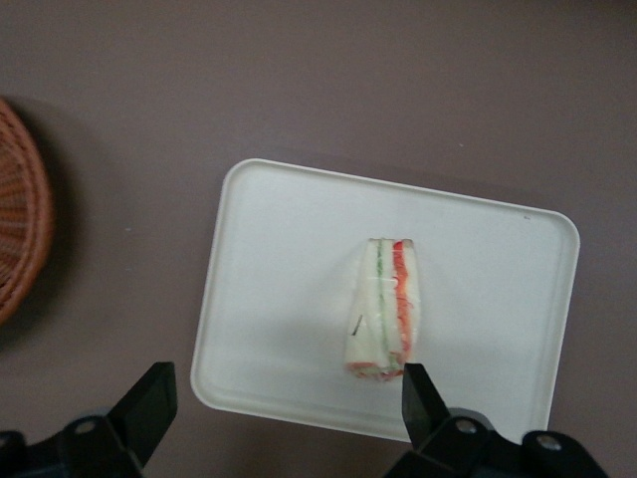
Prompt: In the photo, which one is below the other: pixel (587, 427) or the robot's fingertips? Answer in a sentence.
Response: Pixel (587, 427) appears below the robot's fingertips in the photo.

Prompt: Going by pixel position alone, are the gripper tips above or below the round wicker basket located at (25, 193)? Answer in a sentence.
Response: In the picture, the gripper tips are below the round wicker basket located at (25, 193).

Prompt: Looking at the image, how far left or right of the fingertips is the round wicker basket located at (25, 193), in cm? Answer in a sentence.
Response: The horizontal offset in the image from the tool tip to the round wicker basket located at (25, 193) is 29.2 centimeters to the left.

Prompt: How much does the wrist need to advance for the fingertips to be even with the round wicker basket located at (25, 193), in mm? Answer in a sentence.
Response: The axial distance from the jaws to the round wicker basket located at (25, 193) is 248 millimeters.

